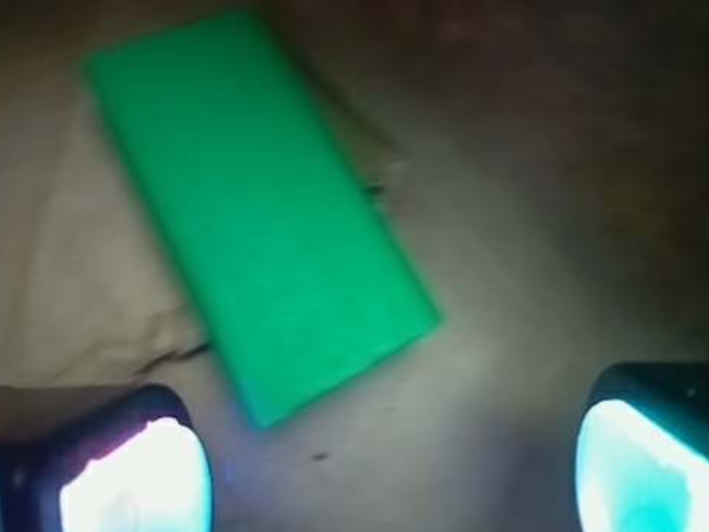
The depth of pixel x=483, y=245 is 9 cm.
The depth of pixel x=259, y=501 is 8 cm.
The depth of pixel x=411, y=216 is 9 cm.
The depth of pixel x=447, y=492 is 8 cm.
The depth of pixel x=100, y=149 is 9 cm.
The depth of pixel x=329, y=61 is 10 cm.
